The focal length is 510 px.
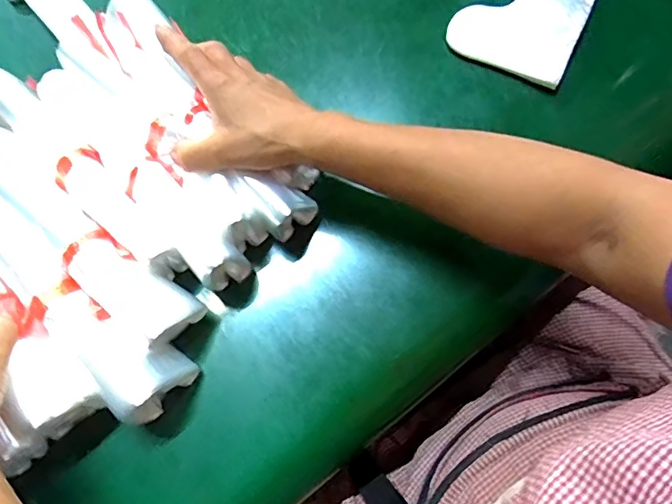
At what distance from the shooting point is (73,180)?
1.270 ft

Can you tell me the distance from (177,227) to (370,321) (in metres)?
0.165

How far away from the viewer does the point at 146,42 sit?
414 mm

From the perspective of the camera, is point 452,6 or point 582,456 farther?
point 452,6

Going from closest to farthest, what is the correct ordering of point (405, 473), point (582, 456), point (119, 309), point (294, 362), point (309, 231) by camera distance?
1. point (582, 456)
2. point (119, 309)
3. point (294, 362)
4. point (309, 231)
5. point (405, 473)

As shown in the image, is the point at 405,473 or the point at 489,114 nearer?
the point at 489,114

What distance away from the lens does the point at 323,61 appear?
0.466 metres

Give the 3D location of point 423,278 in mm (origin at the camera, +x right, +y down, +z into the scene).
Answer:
(72, 23, 419)

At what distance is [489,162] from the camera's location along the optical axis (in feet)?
1.074

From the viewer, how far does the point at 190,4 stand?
48.5 centimetres

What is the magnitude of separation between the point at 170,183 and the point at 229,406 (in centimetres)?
17.7

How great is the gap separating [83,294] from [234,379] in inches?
4.95

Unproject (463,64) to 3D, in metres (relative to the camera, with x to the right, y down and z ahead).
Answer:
(0.113, -0.164, 0.466)

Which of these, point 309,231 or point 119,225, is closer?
point 119,225

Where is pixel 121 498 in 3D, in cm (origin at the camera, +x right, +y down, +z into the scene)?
(-15.9, 18.4, 36.6)

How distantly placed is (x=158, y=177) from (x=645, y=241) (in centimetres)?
33.0

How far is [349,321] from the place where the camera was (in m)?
0.406

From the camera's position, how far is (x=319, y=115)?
35.7 centimetres

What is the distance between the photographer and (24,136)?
392 millimetres

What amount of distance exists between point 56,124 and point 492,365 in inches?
17.84

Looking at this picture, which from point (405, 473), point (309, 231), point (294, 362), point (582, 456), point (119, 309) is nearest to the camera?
point (582, 456)

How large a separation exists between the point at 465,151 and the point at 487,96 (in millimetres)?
154

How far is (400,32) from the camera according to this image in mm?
470
